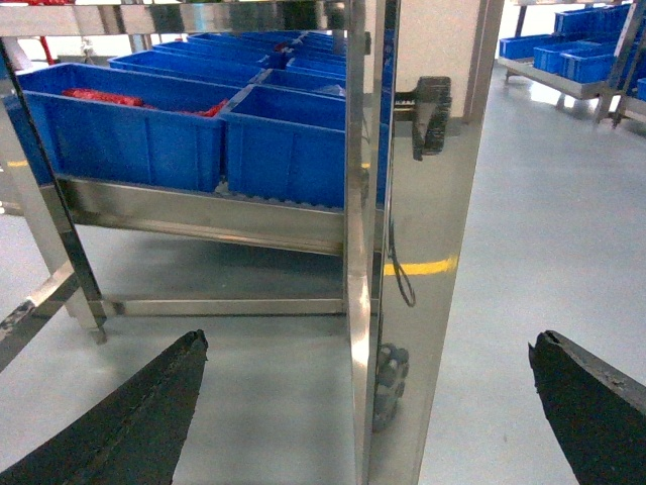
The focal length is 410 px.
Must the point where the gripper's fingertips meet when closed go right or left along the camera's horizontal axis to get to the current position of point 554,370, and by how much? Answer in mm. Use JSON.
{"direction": "right", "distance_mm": 40}

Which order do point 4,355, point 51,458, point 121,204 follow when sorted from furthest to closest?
point 121,204
point 4,355
point 51,458

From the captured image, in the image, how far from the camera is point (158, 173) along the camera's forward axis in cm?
85.8

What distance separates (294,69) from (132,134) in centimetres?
96.2

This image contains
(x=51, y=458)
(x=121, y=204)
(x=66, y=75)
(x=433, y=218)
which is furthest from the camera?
(x=66, y=75)

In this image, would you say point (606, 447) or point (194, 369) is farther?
point (194, 369)

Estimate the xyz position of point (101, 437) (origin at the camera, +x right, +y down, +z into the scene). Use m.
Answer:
(-0.039, 0.031, 0.068)

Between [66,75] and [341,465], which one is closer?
[341,465]

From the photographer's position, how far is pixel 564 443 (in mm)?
88

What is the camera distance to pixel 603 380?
0.077m

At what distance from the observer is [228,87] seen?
1.061m

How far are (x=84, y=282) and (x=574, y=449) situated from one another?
3.033ft

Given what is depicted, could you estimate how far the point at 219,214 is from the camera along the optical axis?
0.852 meters

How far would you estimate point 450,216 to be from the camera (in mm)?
189

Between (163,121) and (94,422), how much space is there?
0.829 metres

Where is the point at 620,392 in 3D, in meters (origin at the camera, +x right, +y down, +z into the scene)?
(0.053, 0.026, 0.074)

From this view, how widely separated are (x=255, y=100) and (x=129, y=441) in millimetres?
1088

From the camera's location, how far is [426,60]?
152mm

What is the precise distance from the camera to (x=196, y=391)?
0.098 meters

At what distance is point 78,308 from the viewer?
835 mm

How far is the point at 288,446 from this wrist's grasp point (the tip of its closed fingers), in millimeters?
680

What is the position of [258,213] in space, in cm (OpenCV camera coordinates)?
(-15.3, -8.1, 85.2)

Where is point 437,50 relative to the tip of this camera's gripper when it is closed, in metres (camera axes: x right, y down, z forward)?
(0.030, -0.098, 0.048)

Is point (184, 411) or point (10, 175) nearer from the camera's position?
point (184, 411)

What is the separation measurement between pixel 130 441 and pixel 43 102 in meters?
0.926

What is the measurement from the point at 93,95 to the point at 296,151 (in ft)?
1.961

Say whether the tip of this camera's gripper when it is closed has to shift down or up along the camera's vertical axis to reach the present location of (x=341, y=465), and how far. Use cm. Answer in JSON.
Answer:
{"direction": "down", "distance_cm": 33.1}
